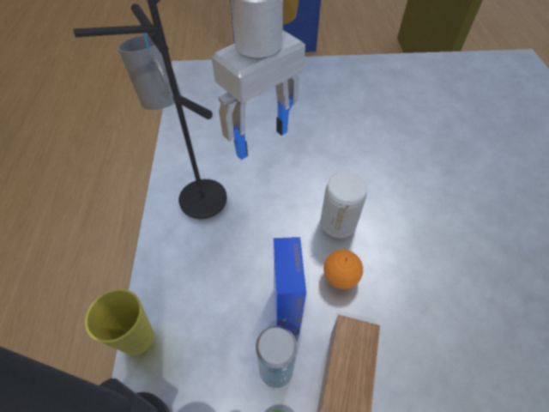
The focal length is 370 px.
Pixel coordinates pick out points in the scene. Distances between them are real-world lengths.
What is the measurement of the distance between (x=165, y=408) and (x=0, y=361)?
34.7 cm

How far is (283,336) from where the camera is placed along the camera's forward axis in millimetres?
477

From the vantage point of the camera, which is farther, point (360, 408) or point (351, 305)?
point (351, 305)

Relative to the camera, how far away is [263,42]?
0.346 m

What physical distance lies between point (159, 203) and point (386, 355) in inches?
20.33

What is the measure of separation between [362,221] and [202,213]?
0.322 metres

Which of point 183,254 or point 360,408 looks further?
point 183,254

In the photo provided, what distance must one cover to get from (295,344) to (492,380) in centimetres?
33.6

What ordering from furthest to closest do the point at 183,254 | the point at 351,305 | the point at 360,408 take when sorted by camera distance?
the point at 183,254 → the point at 351,305 → the point at 360,408

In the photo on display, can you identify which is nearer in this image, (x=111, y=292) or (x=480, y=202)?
(x=111, y=292)

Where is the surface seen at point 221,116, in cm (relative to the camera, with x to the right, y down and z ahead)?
(-5.7, -9.8, 40.2)

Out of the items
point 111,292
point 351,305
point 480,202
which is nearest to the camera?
point 111,292

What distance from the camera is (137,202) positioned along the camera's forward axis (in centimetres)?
162.9

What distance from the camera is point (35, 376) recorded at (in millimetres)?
267

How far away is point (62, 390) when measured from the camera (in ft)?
0.972

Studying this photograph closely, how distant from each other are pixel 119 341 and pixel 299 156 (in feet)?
1.739

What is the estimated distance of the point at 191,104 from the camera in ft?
1.633

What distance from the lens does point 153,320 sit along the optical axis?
62.5 centimetres

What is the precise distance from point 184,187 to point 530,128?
83.9cm

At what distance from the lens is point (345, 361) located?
50.3cm

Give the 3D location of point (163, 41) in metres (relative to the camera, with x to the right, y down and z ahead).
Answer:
(-0.147, -0.217, 0.489)

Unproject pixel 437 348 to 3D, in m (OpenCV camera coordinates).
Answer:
(0.263, 0.231, 0.597)

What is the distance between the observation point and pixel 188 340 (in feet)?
1.987
